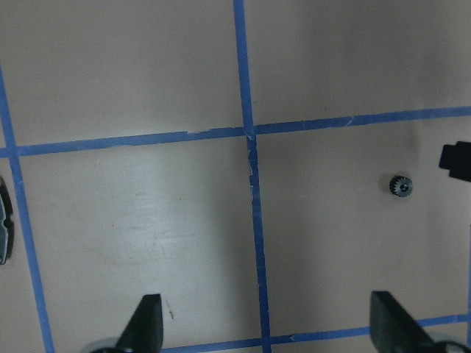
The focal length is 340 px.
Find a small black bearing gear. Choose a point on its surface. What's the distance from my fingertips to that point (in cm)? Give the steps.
Where the fingertips would meet: at (263, 300), depth ≈ 16.0 cm
Small black bearing gear: at (401, 185), depth ≈ 36.3 cm
Ahead = object depth - fingertip depth = 36.3 - 16.0 = 20.3 cm
Right of the fingertips ≈ 16.2 cm
Down from the fingertips ≈ -4.9 cm
Straight-line distance = sqrt(ahead^2 + right^2 + down^2) = sqrt(20.3^2 + 16.2^2 + (-4.9)^2) = 26.4 cm
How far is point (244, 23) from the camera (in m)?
0.333
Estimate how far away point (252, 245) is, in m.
0.372
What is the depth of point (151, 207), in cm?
36.0
